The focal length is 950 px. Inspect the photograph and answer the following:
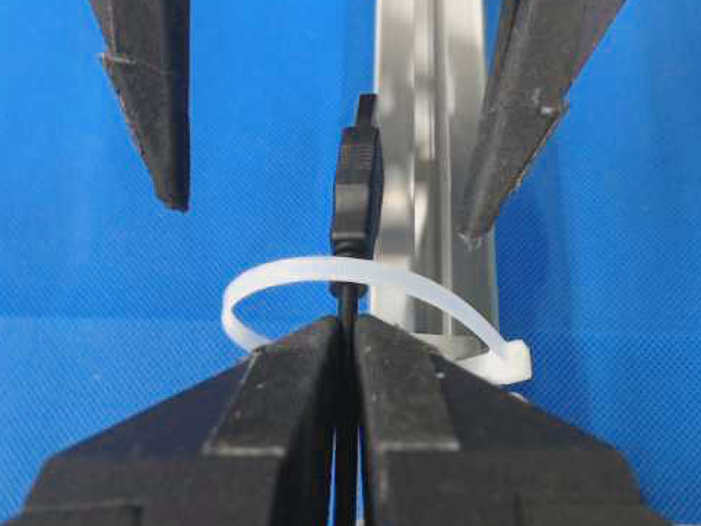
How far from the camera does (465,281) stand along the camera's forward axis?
21.8 cm

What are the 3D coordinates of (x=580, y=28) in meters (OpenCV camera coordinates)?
(0.029, -0.030, 0.122)

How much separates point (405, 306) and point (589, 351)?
0.05m

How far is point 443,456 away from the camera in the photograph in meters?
0.08

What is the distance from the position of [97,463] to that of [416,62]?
0.19 metres

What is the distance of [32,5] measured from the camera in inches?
11.97

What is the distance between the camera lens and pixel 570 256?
250 millimetres

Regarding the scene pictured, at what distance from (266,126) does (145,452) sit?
20.1 centimetres

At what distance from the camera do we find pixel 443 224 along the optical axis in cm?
23.0

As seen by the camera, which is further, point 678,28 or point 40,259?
point 678,28

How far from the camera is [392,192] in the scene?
0.762 ft

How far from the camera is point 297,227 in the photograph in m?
0.26

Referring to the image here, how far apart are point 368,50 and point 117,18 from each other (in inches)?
6.76

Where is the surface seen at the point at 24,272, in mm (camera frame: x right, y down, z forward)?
(-87, 3, 253)

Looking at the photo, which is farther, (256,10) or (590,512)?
(256,10)

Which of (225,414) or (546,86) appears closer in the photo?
(225,414)

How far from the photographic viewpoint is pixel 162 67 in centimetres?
13.1
